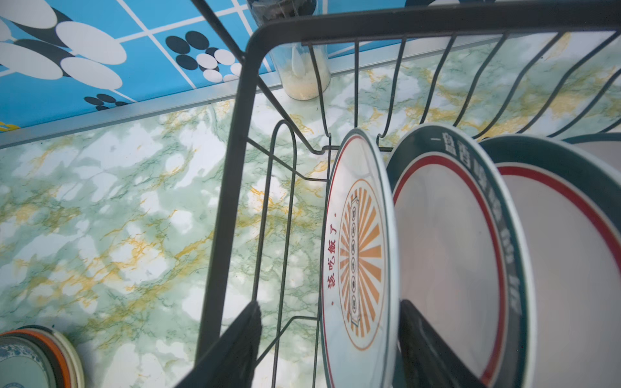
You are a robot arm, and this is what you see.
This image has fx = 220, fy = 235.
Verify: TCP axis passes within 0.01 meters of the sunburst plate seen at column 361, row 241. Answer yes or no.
no
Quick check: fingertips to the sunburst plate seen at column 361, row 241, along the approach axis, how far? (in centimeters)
4.2
